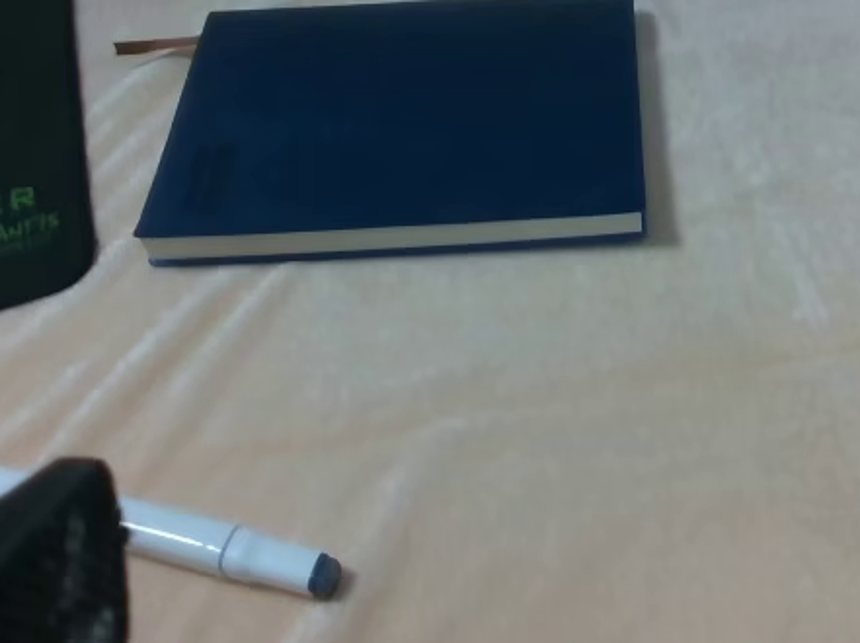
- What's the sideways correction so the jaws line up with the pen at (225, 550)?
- 3.8 in to the left
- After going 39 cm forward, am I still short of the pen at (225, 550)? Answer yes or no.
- no
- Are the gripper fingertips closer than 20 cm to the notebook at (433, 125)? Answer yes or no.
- no
